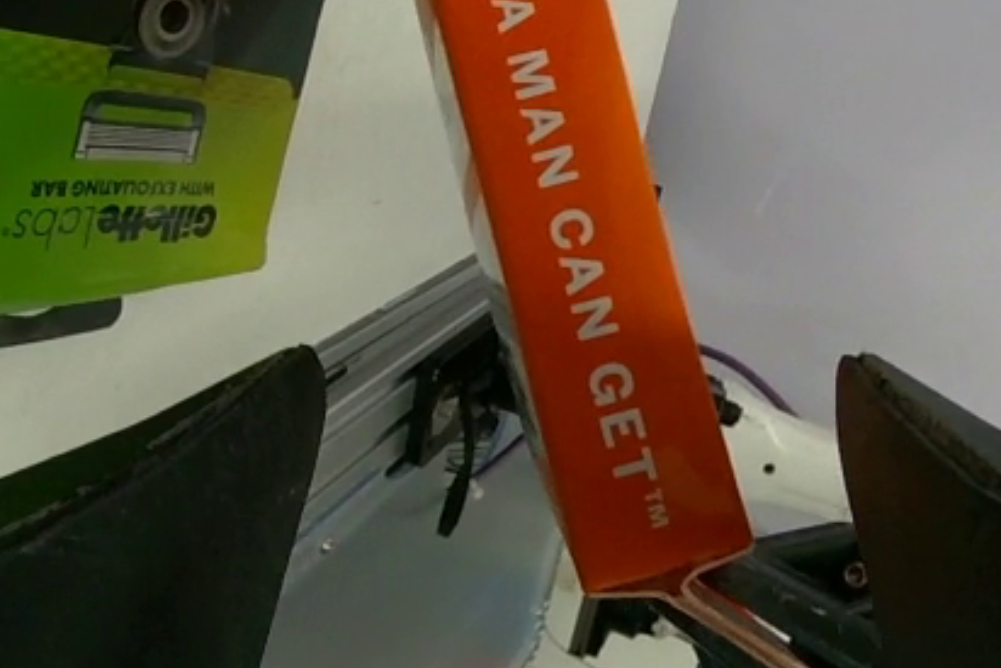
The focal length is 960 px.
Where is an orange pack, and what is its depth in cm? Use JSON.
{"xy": [530, 69], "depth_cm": 14.1}
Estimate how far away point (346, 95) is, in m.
0.360
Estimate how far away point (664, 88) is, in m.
0.840
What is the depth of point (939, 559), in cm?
10.2
